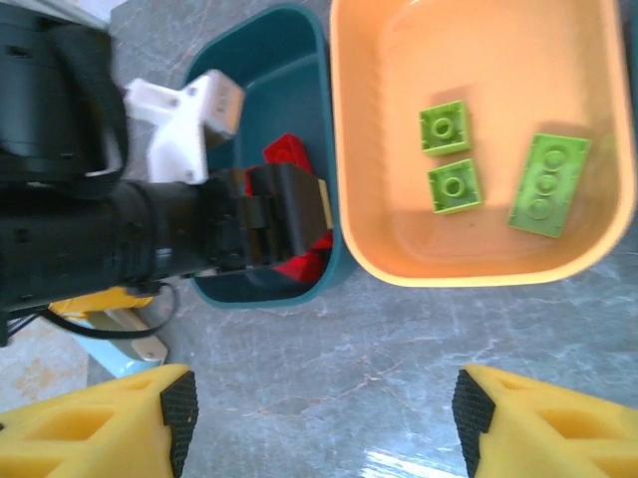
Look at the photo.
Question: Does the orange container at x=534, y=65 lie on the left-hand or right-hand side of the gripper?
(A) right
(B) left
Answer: (A) right

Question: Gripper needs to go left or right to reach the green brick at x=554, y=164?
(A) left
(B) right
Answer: (B) right

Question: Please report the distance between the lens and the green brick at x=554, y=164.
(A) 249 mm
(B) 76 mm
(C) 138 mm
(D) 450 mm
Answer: (A) 249 mm

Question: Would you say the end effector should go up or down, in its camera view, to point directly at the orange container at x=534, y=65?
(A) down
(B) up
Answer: (B) up

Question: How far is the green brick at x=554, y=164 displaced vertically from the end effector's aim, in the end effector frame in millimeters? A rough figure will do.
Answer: up: 5 mm

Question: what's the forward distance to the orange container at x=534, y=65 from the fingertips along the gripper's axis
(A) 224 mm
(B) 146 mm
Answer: (A) 224 mm

